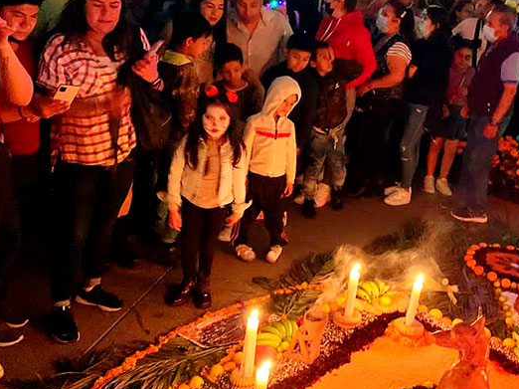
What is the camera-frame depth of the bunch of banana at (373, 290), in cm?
444.5
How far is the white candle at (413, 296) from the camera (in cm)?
396.5
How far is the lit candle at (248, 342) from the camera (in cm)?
323.6
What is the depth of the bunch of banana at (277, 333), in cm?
381.2
